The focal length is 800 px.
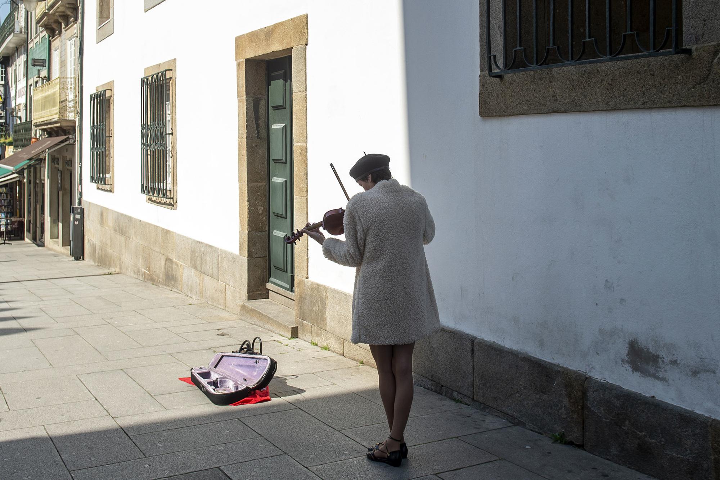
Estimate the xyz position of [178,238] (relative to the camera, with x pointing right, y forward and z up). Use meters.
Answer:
(-2.43, 10.67, 0.03)

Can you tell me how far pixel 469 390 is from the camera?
5004 mm

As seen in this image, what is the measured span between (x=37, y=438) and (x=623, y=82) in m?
3.71

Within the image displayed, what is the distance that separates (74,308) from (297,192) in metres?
3.88

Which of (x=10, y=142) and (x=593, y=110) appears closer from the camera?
(x=593, y=110)

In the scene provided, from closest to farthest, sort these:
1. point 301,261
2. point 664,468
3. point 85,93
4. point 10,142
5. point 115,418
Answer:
point 664,468, point 115,418, point 301,261, point 85,93, point 10,142

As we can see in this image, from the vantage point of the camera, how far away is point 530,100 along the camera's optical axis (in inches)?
175

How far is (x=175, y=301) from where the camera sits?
32.8 feet

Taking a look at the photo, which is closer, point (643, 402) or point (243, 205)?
point (643, 402)

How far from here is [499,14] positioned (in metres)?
4.67

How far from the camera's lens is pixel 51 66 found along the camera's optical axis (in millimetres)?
24078

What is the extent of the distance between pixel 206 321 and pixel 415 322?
191 inches

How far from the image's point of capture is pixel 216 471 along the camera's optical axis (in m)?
4.02

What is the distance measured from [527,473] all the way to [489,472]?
7.4 inches

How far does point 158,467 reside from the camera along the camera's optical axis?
13.4 ft

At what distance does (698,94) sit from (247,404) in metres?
3.27

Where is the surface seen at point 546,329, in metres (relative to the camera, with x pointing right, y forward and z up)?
(1.04, 4.45, -0.50)

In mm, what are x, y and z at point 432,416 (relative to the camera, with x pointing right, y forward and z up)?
(440, 4863, -1078)

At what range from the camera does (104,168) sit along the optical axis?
15.4 metres

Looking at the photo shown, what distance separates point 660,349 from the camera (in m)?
3.77

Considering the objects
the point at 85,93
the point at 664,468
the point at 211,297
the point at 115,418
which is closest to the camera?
the point at 664,468

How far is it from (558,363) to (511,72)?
1662mm

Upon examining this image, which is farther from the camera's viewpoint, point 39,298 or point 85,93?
point 85,93
